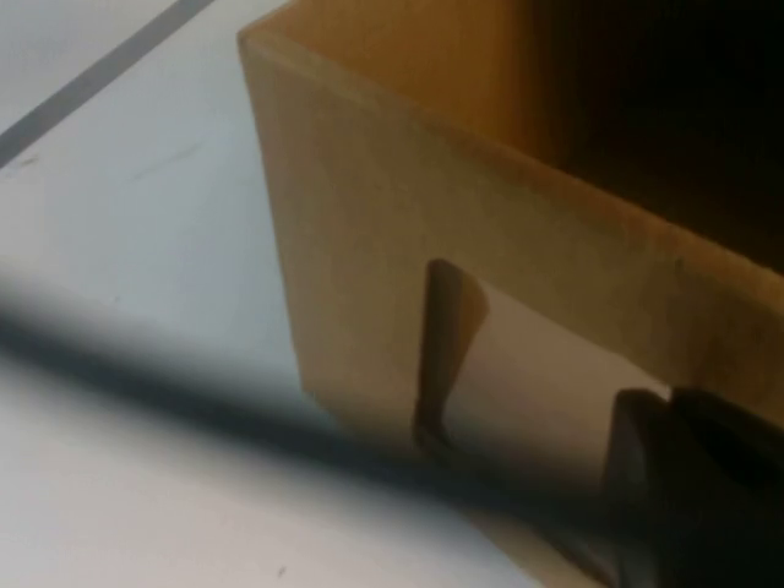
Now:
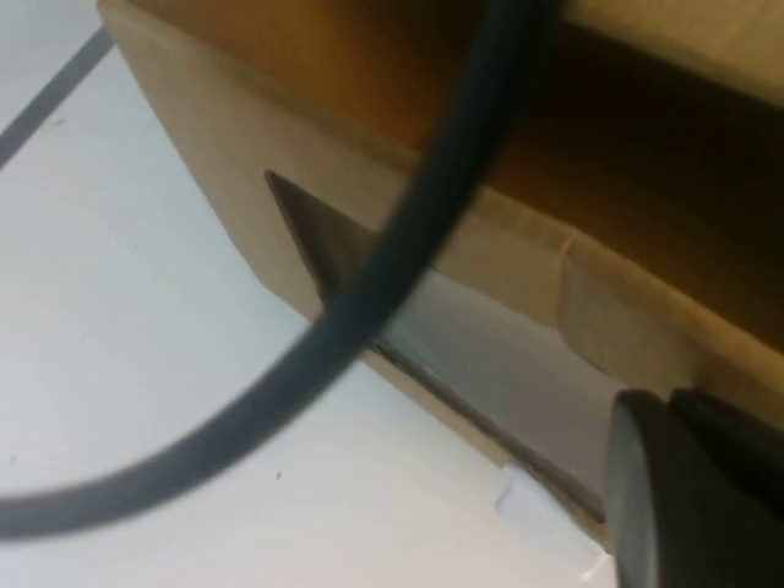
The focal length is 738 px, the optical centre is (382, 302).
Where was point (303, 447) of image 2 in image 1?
[317, 546]
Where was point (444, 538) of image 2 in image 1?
out of view
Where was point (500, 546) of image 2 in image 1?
out of view
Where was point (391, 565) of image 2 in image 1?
out of view
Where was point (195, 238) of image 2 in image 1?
[189, 305]
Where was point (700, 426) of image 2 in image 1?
on the gripper
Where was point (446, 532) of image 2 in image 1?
out of view
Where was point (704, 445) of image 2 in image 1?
on the gripper
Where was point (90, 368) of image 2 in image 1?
[58, 440]
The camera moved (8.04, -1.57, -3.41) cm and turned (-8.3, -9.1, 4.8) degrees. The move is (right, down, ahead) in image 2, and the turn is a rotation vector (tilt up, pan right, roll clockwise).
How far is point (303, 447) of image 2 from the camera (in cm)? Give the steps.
Match in image 1: (317, 546)
Lens distortion: small
Corrected for the turn = (317, 546) rotated by (8.3, 9.1, -4.8) degrees = (450, 432)
Parallax in x = 450 - 303 = 147 px
Pixels from centre = 450 - 382 = 68 px
Depth = (focal length * move right - pixels from centre * move ahead) / parallax = (738 * 8.04 - 68 * (-3.41)) / 147 = (5933.52 - (-231.88)) / 147 = 6165.4 / 147 = 41.9 cm
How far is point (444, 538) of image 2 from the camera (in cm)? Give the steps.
Match in image 1: out of view, so can't triangulate
Estimated depth ~ 37.7 cm
